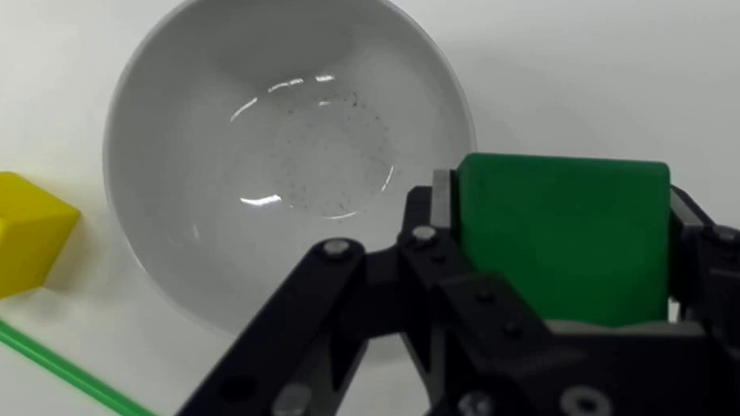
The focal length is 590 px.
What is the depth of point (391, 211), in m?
0.301
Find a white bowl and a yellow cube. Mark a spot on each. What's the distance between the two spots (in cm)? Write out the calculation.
White bowl: pixel (288, 113), depth ≈ 30.1 cm
Yellow cube: pixel (0, 223), depth ≈ 27.4 cm
Offset in the image plane ≈ 13.8 cm
Depth offset = 30.1 - 27.4 = 2.7 cm
Straight-line distance = sqrt(offset in the image plane^2 + depth offset^2) = sqrt(13.8^2 + 2.7^2) = 14.1 cm
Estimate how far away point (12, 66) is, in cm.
32.7
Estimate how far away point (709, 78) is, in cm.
30.8
